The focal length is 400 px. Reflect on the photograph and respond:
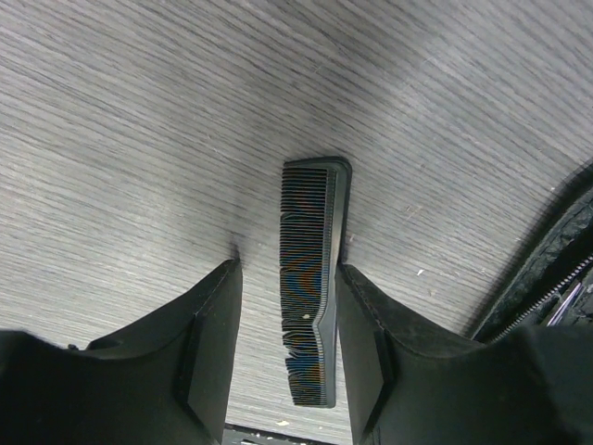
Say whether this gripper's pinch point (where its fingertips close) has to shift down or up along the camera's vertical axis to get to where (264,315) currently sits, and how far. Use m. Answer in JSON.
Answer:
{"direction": "down", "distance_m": 0.022}

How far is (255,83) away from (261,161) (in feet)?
0.080

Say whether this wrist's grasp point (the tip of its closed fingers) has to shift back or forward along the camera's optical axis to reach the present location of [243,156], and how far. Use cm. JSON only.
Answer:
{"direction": "back", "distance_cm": 3.0}

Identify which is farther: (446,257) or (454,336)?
(446,257)

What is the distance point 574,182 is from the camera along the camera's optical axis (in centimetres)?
12.9

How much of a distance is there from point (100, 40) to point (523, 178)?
0.128 metres

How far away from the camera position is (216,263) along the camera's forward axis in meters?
0.152

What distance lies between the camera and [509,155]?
122 mm

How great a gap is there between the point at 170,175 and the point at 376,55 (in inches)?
2.73

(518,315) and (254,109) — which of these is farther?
(518,315)

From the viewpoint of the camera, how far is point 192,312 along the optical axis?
3.67 inches

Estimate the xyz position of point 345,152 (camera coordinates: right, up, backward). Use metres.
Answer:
(0.014, 0.021, -0.119)

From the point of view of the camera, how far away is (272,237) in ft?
0.468

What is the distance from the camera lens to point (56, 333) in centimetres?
18.1

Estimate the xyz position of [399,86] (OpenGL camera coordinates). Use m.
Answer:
(0.027, 0.036, -0.106)

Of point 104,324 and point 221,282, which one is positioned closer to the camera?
point 221,282

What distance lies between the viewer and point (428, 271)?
0.157m

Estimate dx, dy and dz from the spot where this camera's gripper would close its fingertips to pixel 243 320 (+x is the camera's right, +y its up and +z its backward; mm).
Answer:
(-19, -25, -28)

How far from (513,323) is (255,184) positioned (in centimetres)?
11.6

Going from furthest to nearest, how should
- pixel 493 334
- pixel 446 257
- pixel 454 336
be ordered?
pixel 493 334
pixel 446 257
pixel 454 336

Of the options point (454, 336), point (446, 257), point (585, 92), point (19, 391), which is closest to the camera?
point (19, 391)

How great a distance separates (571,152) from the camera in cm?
12.2

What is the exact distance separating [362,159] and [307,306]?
7.2 centimetres

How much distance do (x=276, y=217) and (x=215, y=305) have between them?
4.5 centimetres

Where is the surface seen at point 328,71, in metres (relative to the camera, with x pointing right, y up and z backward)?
(0.008, 0.039, -0.103)

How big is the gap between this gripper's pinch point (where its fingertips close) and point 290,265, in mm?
4

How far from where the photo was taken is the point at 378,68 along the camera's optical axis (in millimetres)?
103
